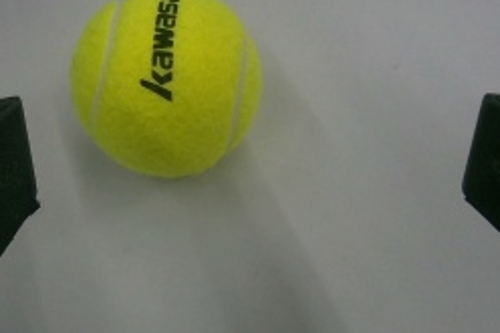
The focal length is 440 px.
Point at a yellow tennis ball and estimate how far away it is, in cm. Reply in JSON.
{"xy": [166, 73], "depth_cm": 12.7}
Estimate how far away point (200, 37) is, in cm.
13.2
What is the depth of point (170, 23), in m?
0.131
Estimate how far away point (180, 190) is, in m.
0.172
